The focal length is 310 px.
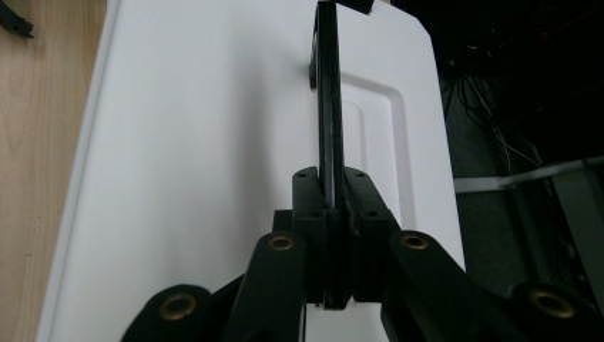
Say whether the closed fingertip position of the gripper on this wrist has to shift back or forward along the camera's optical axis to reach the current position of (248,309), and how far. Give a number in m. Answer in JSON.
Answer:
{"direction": "back", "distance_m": 0.060}

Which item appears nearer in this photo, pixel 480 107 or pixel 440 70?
pixel 440 70

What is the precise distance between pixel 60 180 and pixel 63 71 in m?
0.101

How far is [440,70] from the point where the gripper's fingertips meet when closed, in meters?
1.700

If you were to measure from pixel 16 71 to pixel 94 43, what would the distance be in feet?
0.221

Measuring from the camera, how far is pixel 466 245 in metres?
1.357

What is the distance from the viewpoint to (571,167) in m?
1.252

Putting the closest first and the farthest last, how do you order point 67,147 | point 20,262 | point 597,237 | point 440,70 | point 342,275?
point 342,275
point 20,262
point 67,147
point 597,237
point 440,70

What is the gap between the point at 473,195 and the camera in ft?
4.803

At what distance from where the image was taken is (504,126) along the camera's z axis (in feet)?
5.630

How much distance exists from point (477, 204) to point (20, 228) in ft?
5.314

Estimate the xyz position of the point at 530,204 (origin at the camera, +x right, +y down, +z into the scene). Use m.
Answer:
(1.234, 0.182, 1.655)

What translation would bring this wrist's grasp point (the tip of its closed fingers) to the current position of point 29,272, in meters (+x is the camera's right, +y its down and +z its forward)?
(-0.214, 0.071, 0.120)

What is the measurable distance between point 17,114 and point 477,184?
5.373 feet

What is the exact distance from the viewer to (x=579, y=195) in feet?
4.113

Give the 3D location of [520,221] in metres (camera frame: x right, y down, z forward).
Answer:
(1.123, 0.261, 1.574)

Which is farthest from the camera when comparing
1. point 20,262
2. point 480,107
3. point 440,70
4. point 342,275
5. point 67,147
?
point 480,107

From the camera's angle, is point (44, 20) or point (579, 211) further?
point (579, 211)

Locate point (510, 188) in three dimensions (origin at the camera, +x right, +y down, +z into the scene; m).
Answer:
(1.070, 0.093, 1.573)

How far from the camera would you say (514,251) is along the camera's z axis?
149.3cm

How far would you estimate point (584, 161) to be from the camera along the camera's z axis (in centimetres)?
121.3

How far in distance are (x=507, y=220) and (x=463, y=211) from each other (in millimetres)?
321

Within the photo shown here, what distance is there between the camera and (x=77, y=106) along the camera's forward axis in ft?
0.906

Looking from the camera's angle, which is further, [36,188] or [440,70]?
[440,70]

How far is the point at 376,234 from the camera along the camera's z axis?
0.075 meters

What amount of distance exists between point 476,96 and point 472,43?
34.9 centimetres

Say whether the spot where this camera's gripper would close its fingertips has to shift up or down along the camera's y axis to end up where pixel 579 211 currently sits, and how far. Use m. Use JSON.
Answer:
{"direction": "down", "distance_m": 0.161}
